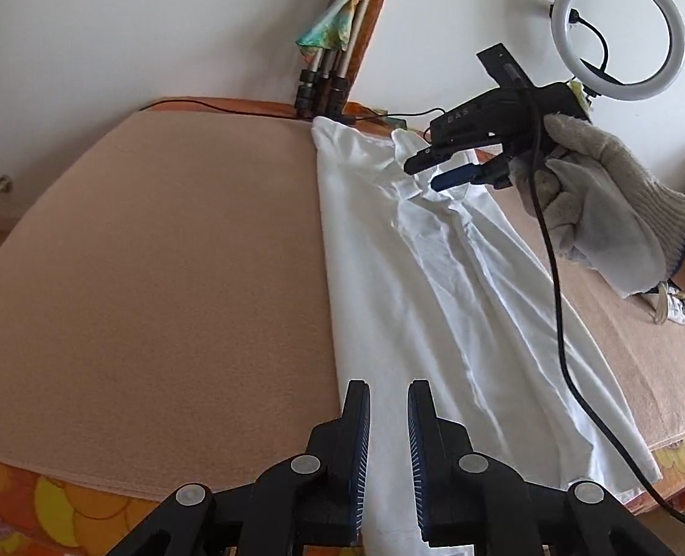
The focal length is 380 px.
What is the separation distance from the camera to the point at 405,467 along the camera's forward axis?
0.594ft

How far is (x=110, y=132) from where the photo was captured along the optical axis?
41.5cm

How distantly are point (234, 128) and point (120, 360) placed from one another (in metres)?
0.374

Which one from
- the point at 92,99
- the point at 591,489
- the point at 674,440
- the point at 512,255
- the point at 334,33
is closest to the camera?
the point at 591,489

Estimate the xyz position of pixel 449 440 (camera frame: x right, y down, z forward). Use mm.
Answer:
(26, 40, 85)

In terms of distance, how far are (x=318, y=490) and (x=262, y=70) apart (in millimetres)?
639

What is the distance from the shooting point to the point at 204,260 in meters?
0.270

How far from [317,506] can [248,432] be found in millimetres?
127

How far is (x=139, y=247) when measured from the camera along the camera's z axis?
266mm

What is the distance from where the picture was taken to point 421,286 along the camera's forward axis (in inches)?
11.68

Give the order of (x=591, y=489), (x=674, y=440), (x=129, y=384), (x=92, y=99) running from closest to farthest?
(x=591, y=489)
(x=129, y=384)
(x=674, y=440)
(x=92, y=99)

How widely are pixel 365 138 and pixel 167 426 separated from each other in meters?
0.445

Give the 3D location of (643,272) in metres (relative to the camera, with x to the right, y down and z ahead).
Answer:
(0.212, -0.007, 0.206)

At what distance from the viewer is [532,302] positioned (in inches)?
12.43

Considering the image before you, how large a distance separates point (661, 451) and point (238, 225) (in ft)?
1.372

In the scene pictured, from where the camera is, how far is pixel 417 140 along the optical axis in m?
0.465

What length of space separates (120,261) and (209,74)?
45.2 cm

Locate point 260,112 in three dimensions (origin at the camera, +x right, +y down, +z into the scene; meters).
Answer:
(-0.132, -0.256, 0.538)

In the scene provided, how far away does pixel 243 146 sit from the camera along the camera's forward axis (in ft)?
1.407

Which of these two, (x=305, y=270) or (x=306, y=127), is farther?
(x=306, y=127)

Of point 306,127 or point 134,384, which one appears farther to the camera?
point 306,127

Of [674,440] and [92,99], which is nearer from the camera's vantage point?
[674,440]

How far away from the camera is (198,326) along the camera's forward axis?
225 millimetres
